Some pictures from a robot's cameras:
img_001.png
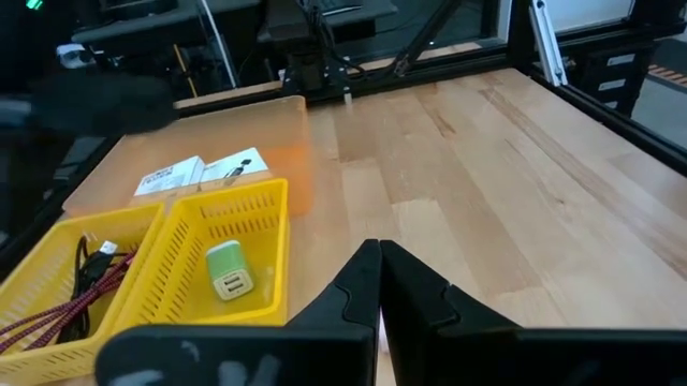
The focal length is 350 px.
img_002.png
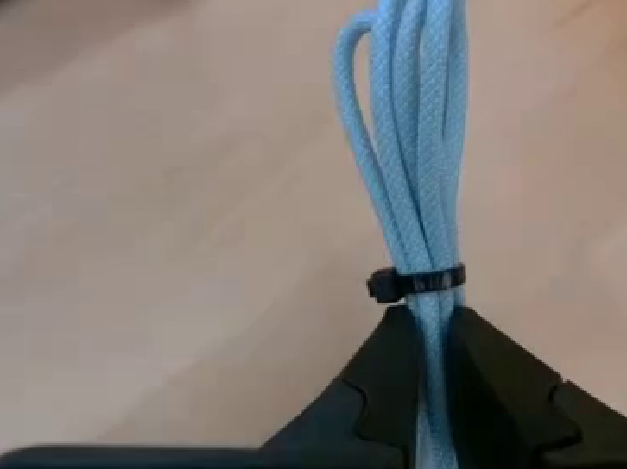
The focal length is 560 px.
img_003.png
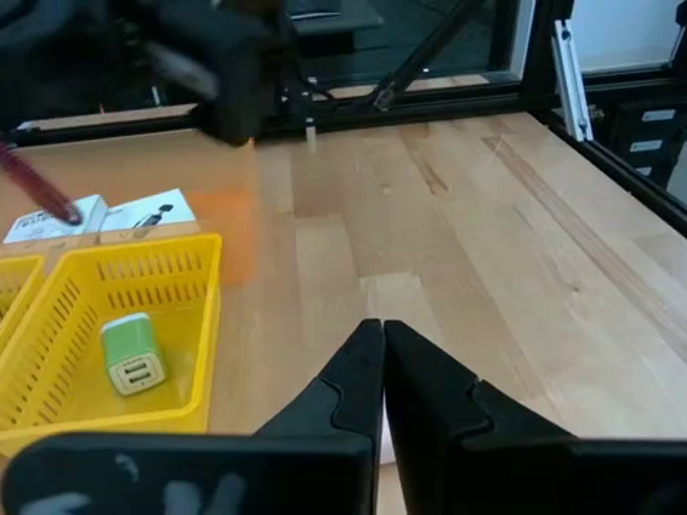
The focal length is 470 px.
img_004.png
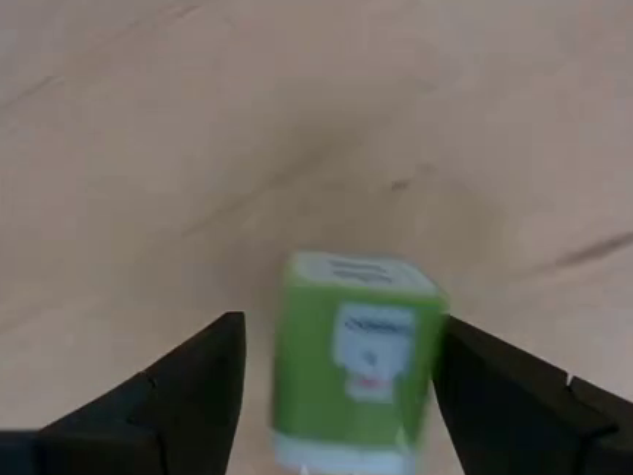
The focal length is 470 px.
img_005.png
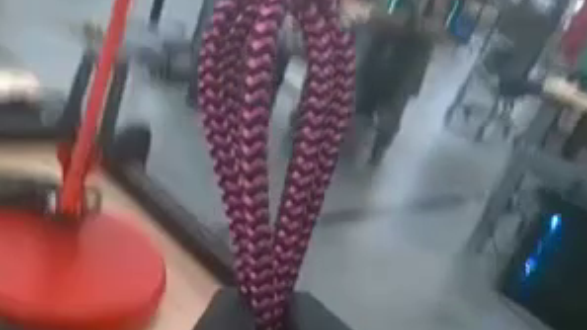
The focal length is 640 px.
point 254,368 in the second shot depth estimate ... 13.6 cm.
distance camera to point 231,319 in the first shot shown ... 21.7 cm.
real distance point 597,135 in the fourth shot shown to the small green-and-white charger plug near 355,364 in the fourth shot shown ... 7.6 cm.
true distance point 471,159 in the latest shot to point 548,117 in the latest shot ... 161.5 cm.
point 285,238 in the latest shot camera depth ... 9.9 cm.
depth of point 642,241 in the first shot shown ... 27.5 cm.
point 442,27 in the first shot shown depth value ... 54.6 cm.
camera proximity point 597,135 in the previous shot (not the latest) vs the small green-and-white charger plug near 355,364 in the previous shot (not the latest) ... The small green-and-white charger plug near 355,364 in the previous shot (not the latest).
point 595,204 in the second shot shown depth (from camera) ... 16.2 cm.
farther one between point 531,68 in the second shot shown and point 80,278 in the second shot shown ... Point 531,68 in the second shot shown.
